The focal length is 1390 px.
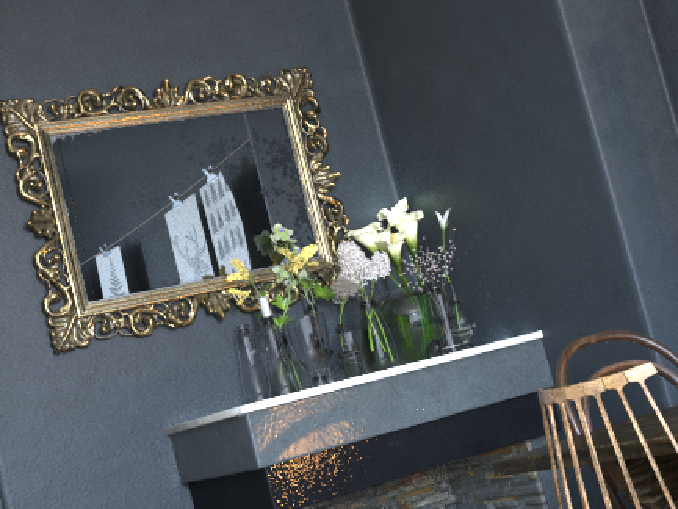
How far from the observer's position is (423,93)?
4500 millimetres

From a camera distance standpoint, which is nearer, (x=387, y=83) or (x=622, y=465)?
(x=622, y=465)

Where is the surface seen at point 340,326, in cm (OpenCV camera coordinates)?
(1, 23, 449)

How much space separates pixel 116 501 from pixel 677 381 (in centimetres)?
173

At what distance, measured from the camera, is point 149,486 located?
4.17 meters

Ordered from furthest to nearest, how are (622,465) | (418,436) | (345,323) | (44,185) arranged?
(345,323), (44,185), (418,436), (622,465)

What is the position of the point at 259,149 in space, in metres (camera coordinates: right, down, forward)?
(-0.26, -0.34, 4.53)

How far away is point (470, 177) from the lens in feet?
14.3

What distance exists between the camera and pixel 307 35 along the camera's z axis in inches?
186

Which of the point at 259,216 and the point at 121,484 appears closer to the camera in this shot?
the point at 121,484

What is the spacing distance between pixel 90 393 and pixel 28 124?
0.82 meters

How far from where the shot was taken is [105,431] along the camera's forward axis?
4151mm

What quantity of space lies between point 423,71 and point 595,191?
0.90m

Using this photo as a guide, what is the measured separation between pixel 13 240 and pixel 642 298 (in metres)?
1.83

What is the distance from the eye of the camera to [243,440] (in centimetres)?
374

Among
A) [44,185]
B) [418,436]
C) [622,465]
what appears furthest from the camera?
[44,185]

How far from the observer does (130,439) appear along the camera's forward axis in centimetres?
418

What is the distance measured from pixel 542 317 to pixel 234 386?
982 mm

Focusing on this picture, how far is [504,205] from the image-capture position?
4209 millimetres

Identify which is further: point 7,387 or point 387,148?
point 387,148

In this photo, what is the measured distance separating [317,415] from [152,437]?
2.15 ft

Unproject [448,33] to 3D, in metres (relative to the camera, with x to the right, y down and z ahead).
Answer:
(0.34, -0.69, 4.32)

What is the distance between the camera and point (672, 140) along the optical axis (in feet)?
12.8
